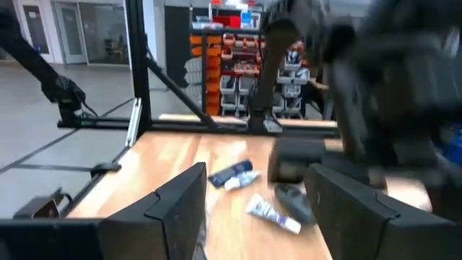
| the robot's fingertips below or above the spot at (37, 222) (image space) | Above |
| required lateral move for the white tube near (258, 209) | Right |
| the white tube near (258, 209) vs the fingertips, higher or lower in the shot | Lower |
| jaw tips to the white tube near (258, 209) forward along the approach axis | 0.238 metres |
